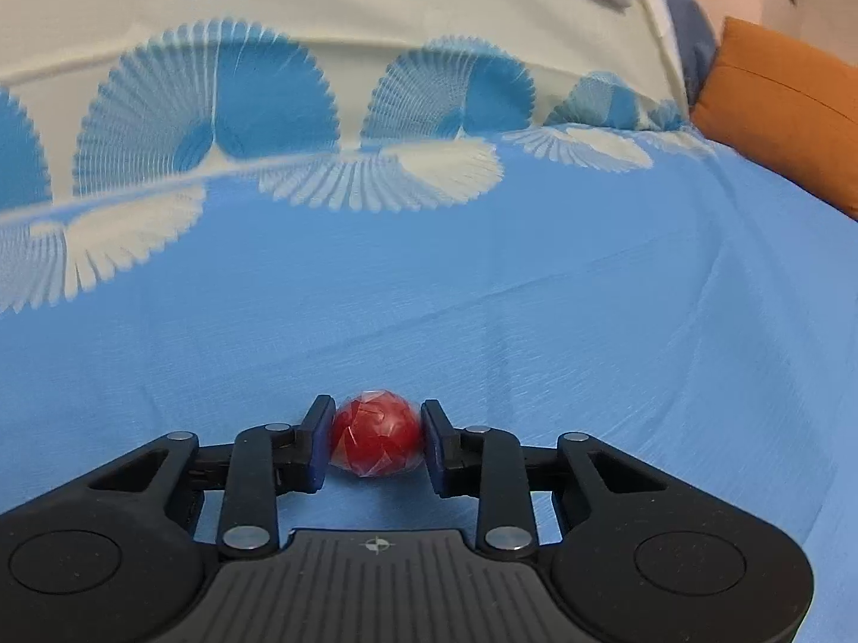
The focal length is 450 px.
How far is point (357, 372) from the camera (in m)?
0.193
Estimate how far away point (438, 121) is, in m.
0.505
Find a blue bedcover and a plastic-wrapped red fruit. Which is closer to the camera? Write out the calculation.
Blue bedcover: pixel (671, 309), depth ≈ 23.3 cm
Plastic-wrapped red fruit: pixel (377, 430), depth ≈ 12.5 cm
Compare the depths: 12.5 < 23.3
Closer to the camera: plastic-wrapped red fruit
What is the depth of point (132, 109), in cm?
34.0
